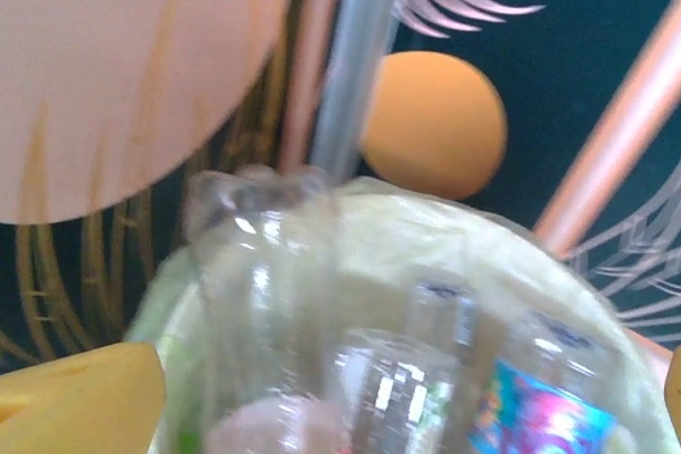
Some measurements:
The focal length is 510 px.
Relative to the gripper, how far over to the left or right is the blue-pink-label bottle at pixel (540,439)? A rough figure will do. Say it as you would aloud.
Right: seven centimetres.

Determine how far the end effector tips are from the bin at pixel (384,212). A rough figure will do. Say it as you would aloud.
Twenty-five centimetres.

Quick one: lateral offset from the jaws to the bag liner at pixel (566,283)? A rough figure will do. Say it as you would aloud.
Right: ten centimetres.

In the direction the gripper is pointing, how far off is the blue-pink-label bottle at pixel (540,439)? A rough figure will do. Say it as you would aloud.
Eleven centimetres.

